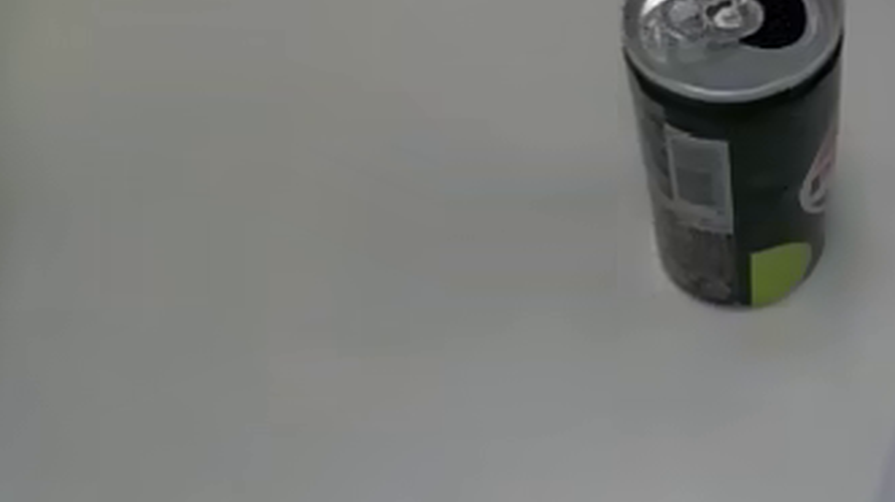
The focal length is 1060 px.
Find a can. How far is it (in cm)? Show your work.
Pixel: (734, 76)
Edges: (637, 120), (837, 120)
Size in pixels = 837 - 637 = 200 px
Actual size ≈ 4.9 cm
Distance = focal length * actual size / size in pixels = 1060 * 4.9 / 200 = 26.0 cm
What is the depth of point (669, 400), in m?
0.31
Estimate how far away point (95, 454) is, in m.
0.34
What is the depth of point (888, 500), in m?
0.29
